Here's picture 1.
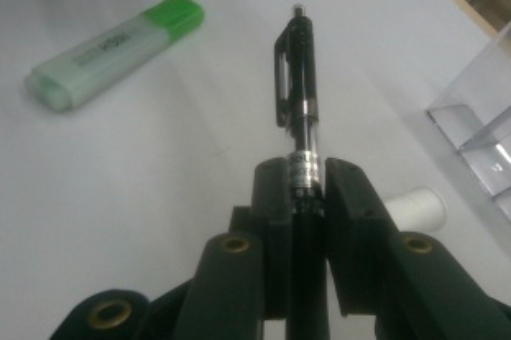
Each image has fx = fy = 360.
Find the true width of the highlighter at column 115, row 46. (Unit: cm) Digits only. 2.5
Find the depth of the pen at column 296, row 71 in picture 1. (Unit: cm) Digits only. 11.4
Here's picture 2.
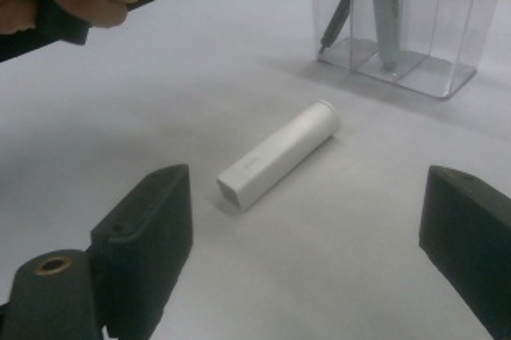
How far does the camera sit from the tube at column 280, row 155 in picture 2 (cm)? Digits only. 21.3
